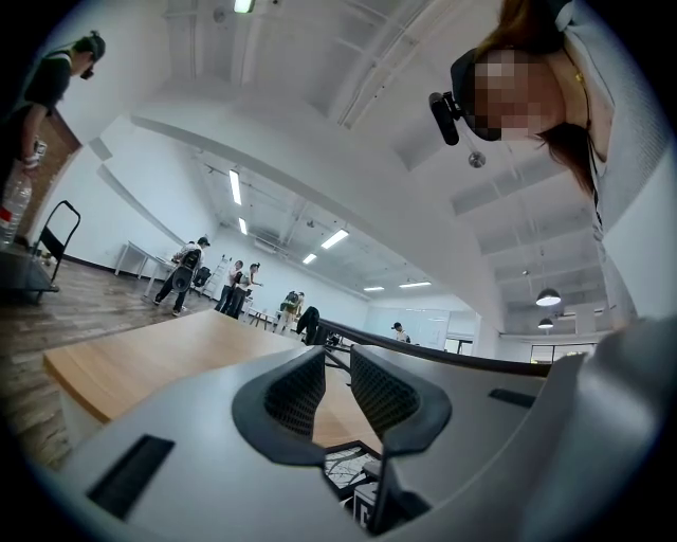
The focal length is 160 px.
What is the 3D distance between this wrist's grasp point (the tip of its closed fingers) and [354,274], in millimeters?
6669

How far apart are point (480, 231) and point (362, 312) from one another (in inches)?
207.63

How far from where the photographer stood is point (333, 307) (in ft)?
21.055

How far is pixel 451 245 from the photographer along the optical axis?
8.960ft

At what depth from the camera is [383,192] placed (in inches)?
81.40

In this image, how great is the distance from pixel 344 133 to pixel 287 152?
3.238ft

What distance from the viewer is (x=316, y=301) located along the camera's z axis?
6.362m

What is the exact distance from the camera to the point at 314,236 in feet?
18.412

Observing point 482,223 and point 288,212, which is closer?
point 482,223

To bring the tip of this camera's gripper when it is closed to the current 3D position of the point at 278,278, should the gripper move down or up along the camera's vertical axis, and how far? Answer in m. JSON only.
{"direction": "down", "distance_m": 0.335}

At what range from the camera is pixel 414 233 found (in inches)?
88.83

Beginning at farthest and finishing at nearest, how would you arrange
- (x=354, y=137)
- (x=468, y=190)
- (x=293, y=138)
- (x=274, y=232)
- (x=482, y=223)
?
(x=274, y=232) > (x=482, y=223) > (x=468, y=190) > (x=354, y=137) > (x=293, y=138)

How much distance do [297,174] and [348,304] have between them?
18.828 ft

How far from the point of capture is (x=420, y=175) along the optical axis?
2.426 m

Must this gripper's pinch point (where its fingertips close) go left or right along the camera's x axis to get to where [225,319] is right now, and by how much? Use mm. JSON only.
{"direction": "left", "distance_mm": 838}

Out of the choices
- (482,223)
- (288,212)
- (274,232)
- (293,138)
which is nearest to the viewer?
(293,138)

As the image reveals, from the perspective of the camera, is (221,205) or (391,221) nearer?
(391,221)

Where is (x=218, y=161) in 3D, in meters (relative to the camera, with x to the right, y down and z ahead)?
(-2.842, -2.566, 2.852)

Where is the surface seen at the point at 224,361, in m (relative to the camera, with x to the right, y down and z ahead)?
(-0.417, 0.341, 0.470)

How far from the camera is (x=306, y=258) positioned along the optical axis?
19.819 feet

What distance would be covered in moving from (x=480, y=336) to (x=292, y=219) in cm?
706.0

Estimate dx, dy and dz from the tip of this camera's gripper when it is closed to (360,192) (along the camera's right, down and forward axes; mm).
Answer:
(271, -1029, 1791)

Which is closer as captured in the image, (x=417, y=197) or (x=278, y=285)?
(x=417, y=197)

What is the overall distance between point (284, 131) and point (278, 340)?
7.475 feet

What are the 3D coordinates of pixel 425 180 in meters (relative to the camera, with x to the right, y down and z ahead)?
(1.599, -1.622, 2.497)

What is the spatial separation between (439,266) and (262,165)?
2965 millimetres

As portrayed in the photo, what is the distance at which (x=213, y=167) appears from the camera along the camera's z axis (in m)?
3.051
